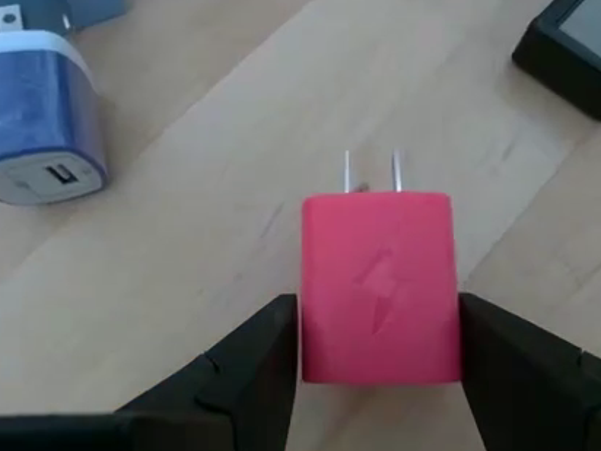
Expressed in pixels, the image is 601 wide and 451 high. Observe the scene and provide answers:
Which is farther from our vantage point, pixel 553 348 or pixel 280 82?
pixel 280 82

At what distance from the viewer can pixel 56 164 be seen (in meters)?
0.123

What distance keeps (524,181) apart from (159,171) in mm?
105

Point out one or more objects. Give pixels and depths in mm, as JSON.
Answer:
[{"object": "red plug", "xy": [380, 291], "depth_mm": 95}]

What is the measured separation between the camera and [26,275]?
13.3cm

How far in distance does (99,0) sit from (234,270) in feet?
0.315

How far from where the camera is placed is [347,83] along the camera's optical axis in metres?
0.145

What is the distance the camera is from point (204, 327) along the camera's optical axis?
0.412 feet

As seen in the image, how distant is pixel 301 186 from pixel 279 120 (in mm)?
22

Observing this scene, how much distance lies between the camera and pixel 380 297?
0.095 meters

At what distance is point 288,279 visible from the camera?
0.420 ft

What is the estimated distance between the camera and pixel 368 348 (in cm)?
9.3

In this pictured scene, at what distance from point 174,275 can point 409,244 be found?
0.218 ft

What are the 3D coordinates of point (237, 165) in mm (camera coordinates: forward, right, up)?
(139, -18, 17)

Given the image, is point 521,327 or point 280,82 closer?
point 521,327

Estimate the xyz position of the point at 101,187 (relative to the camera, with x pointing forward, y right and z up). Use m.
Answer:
(0.138, -0.056, 0.011)

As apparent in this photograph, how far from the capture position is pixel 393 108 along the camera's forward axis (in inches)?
5.56
